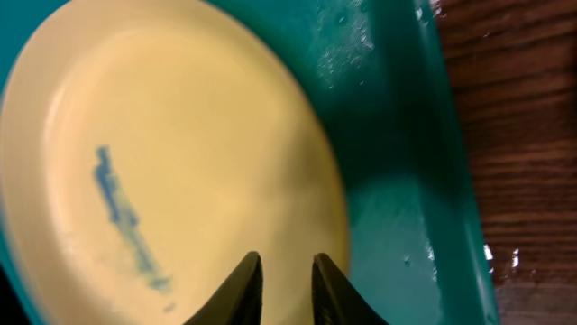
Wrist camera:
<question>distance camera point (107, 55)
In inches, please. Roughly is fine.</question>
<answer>roughly 5in</answer>
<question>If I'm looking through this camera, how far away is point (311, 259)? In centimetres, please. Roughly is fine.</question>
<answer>roughly 13cm</answer>
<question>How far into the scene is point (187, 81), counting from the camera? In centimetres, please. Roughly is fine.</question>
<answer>roughly 13cm</answer>
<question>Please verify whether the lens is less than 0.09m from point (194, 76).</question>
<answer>nope</answer>
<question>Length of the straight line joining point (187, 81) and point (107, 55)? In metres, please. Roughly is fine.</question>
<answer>roughly 0.05m</answer>
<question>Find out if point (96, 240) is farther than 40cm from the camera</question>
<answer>nope</answer>
